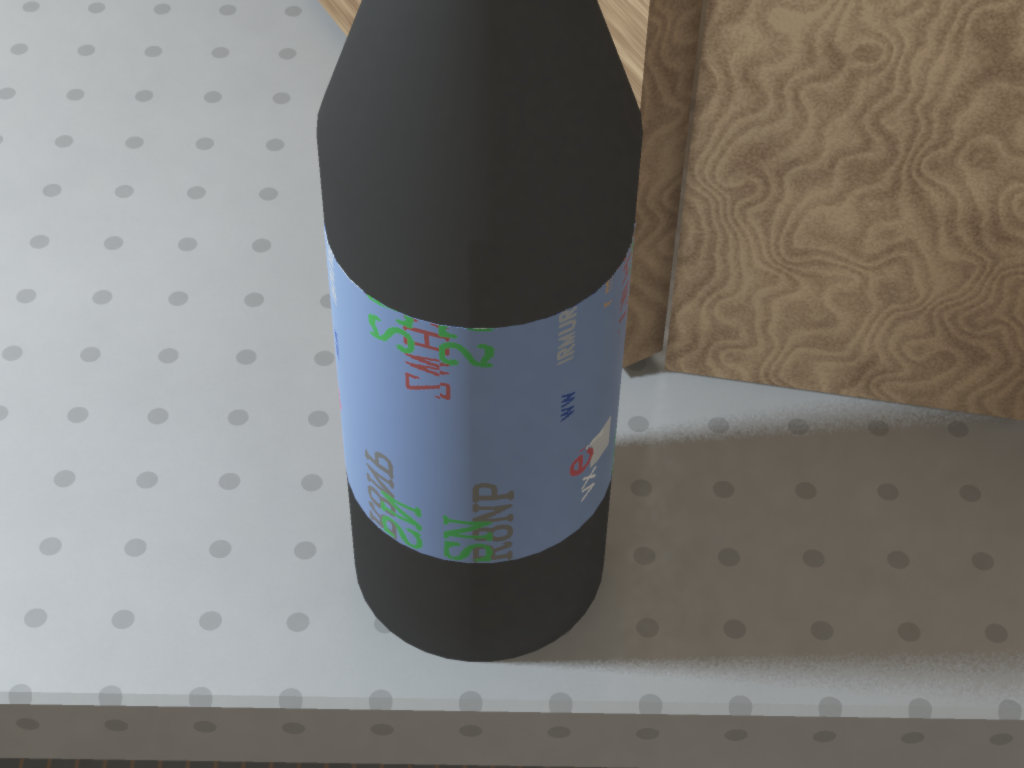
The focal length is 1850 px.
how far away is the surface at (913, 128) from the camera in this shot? 40.9 centimetres
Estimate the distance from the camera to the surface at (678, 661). 42.8 centimetres
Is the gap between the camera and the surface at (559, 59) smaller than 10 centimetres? No
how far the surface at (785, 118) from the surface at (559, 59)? 11.6 centimetres
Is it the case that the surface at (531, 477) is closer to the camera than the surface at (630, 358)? Yes
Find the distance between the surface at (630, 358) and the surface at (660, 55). 10.0 centimetres
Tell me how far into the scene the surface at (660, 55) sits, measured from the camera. 40.3 centimetres
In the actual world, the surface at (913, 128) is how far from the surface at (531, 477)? 11.8 centimetres
